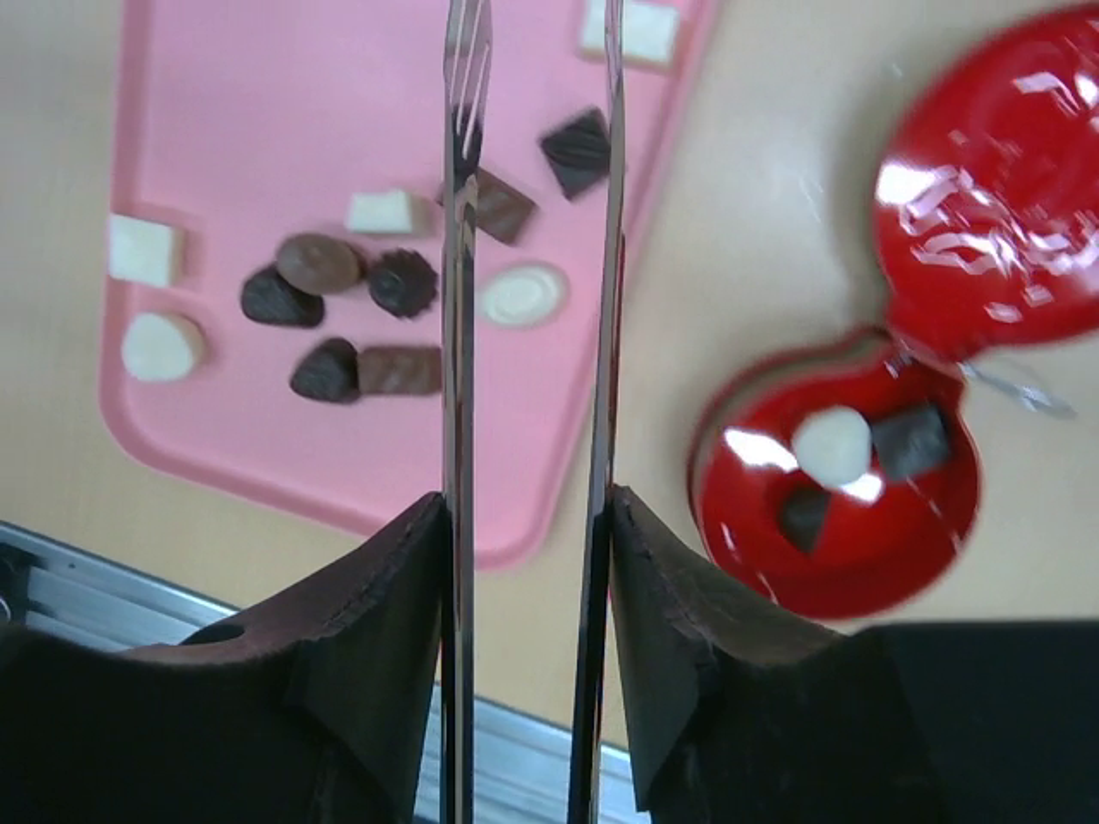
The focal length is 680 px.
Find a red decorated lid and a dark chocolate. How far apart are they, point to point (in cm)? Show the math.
Red decorated lid: pixel (986, 193), depth ≈ 23.7 cm
Dark chocolate: pixel (577, 146), depth ≈ 25.4 cm
Offset across the image ≈ 14.6 cm
Depth offset = 25.4 − 23.7 = 1.7 cm
Total distance = √(offset across the image² + depth offset²) = √(14.6² + 1.7²) = 14.7 cm
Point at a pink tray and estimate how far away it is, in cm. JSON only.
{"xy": [242, 93], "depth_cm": 27.0}
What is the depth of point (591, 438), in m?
0.298
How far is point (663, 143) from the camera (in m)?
0.263
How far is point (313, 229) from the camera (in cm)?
28.4
